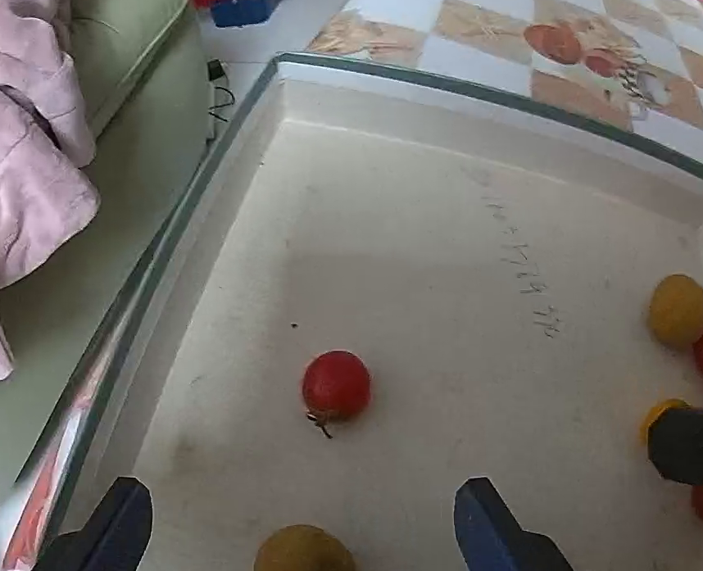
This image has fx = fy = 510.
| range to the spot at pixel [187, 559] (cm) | 12.4 |
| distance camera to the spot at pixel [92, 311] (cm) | 64.1 |
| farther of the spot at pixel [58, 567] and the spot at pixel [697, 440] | spot at pixel [697, 440] |
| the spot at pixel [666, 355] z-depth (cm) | 16.4 |
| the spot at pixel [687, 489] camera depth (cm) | 13.8 |
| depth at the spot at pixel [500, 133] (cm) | 20.3 |
